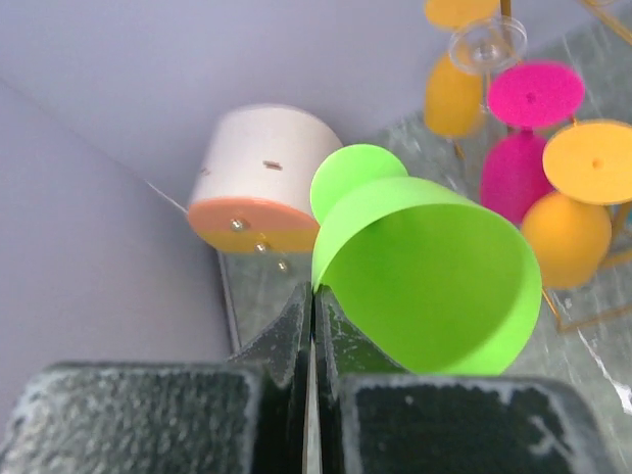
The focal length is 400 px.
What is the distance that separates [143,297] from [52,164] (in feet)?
0.73

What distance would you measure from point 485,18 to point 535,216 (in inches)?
8.11

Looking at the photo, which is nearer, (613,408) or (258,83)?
(613,408)

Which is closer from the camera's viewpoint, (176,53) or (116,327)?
(116,327)

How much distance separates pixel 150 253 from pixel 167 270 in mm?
43

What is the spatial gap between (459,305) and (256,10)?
537 millimetres

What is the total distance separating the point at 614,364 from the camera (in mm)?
513

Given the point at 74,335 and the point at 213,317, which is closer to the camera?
the point at 74,335

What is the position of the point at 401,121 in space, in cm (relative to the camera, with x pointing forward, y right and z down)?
(81.1, 17.4, -23.5)

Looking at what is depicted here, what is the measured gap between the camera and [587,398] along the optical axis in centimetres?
50.9

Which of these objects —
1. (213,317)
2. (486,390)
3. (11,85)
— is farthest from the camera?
(213,317)

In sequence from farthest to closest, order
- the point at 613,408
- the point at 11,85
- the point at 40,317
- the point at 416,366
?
the point at 11,85 > the point at 613,408 > the point at 40,317 > the point at 416,366

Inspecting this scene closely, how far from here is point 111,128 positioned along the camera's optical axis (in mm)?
642

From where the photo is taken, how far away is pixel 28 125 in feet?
1.76

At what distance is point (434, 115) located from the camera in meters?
0.54

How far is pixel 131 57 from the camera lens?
561 mm

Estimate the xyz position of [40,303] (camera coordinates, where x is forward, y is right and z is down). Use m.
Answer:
(0.437, -0.303, 0.074)

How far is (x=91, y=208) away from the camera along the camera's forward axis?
579mm

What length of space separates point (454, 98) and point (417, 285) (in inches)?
14.97

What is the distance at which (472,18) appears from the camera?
1.338 ft

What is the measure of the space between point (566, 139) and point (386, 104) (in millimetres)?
493

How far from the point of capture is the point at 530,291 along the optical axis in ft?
0.49

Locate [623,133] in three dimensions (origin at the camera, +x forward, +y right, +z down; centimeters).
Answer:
(30.2, 23.5, -7.9)
